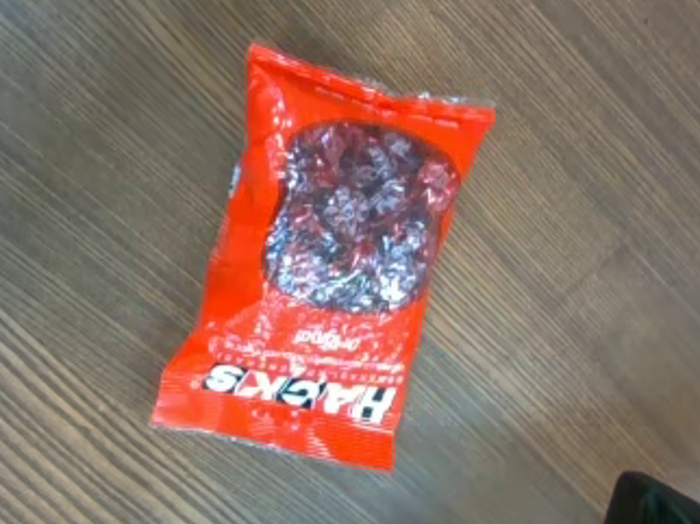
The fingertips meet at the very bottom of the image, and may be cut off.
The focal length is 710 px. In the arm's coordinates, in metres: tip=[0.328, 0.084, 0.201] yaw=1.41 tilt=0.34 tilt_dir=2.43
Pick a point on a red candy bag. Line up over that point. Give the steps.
Red candy bag: pixel (283, 379)
Going straight down, the gripper lands at: (159, 258)
Offset right in the picture ≈ 0.050 m
Offset up in the picture ≈ -0.049 m
Picture right, in the arm's axes = (cos(yaw), sin(yaw)) = (cos(1.41), sin(1.41)) = (0.160, 0.987)
Picture up, in the arm's axes = (-sin(yaw), cos(yaw)) = (-0.987, 0.160)
Move = offset right × picture right + offset up × picture up = 0.050 × (0.160, 0.987) + (-0.049) × (-0.987, 0.160) = (0.056, 0.042) m
Goal = tip + move = (0.328, 0.084) + (0.056, 0.042) = (0.384, 0.126) m
Length of the move = √(0.056² + 0.042²) = 0.070 m
Already lined up (within 0.02 m)? 0.070 ≥ 0.02, so no
